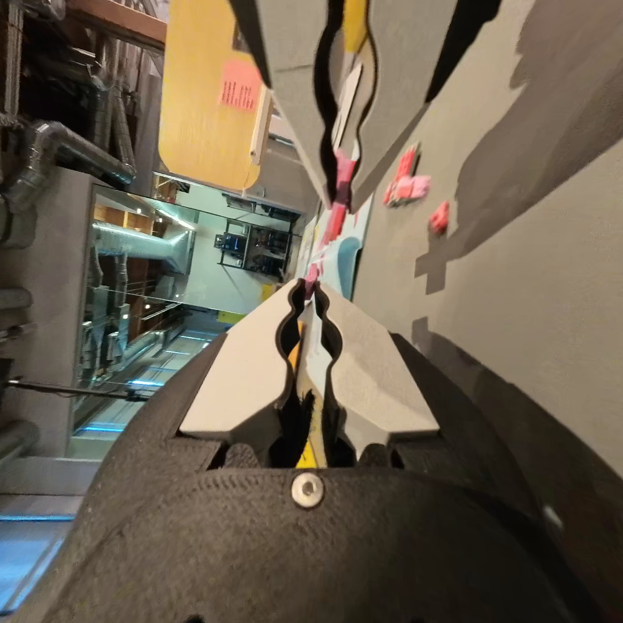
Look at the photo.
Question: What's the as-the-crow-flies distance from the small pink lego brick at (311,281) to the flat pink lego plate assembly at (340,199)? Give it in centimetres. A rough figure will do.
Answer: 5 cm

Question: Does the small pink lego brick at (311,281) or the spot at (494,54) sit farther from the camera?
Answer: the spot at (494,54)

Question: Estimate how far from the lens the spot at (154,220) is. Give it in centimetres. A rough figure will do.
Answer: 490 cm

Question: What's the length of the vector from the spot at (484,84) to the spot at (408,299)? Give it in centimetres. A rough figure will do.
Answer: 15 cm

